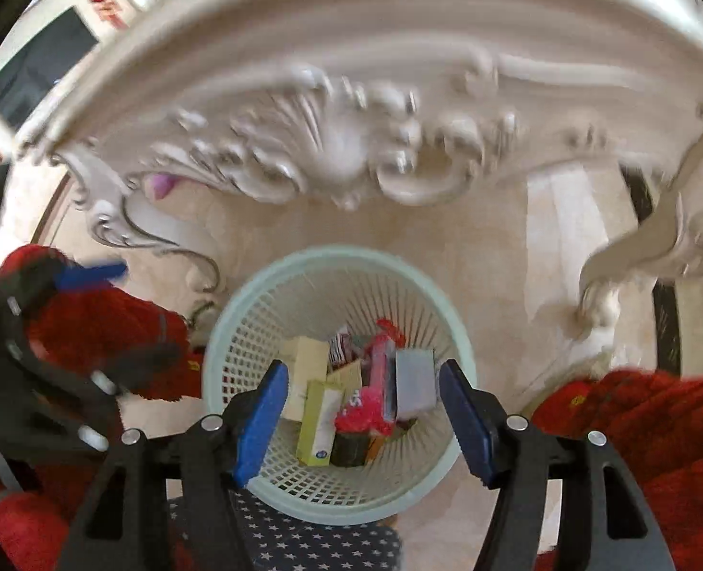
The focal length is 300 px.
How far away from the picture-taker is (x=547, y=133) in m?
0.139

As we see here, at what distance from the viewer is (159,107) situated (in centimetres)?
15.3

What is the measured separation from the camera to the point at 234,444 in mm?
67

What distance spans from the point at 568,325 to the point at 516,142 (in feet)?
1.232

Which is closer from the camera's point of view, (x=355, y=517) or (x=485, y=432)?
(x=485, y=432)

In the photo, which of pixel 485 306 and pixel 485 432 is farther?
pixel 485 306

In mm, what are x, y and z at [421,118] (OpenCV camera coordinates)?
(40, -99, 150)

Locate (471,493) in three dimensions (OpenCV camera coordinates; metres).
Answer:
(0.176, 0.310, 0.330)

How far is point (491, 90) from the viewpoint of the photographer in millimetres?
121

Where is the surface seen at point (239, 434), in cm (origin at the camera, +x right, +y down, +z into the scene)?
(-3.2, 4.2, 7.1)

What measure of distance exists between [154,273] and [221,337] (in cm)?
52.9

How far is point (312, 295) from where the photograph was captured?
13.14 inches

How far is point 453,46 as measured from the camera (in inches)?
3.93

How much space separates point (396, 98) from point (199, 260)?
0.464 m

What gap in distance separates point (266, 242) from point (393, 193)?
1.408 ft

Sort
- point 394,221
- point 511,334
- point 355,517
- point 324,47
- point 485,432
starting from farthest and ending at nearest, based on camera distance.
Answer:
point 394,221 > point 511,334 > point 355,517 > point 324,47 > point 485,432

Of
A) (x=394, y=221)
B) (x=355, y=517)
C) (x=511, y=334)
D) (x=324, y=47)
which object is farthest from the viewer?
(x=394, y=221)

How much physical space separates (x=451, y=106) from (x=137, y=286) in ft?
2.659

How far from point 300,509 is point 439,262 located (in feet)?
1.361

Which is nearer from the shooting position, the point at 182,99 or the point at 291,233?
the point at 182,99

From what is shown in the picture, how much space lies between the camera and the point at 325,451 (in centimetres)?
26.0

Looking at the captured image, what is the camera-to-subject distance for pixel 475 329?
42.2 centimetres

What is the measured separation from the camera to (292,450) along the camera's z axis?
0.875 feet
